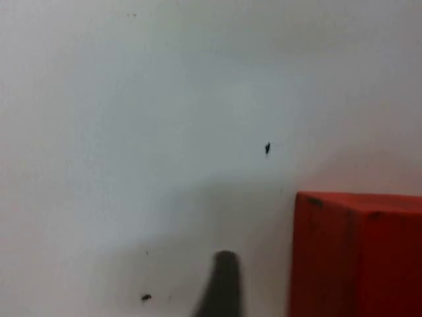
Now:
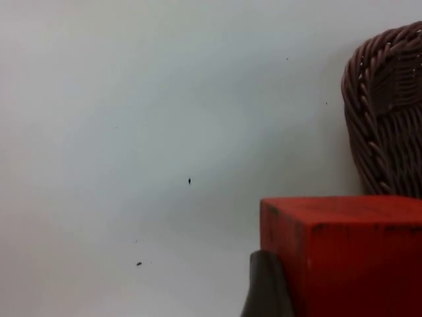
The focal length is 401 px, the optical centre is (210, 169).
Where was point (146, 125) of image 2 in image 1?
[193, 20]
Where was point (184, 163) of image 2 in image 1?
[261, 115]
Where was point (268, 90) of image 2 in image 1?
out of view
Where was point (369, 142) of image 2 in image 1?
out of view
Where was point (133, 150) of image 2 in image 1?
[160, 73]
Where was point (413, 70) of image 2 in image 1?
out of view
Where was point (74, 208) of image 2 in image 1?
[24, 177]
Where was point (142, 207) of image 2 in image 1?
[164, 194]
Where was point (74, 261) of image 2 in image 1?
[14, 286]
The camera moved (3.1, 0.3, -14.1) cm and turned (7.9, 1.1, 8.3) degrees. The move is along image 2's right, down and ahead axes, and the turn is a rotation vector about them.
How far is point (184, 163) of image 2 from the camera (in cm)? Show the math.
In image 1: (261, 115)
Lens distortion: small
Corrected for the turn = (261, 115) rotated by (-7.9, -1.1, -8.3) degrees = (248, 164)
Shift in x = 248 − 184 = 64 px
Pixels from centre = 248 − 210 = 38 px
Depth = (focal length × move right − pixels from centre × move ahead) / shift = (401 × 3.1 − 38 × (-14.1)) / 64 = (1243.1 − (-535.8)) / 64 = 1778.9 / 64 = 27.8 cm
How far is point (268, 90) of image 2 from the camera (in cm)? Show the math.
In image 1: out of view, so can't triangulate
Estimated depth ≈ 28.9 cm
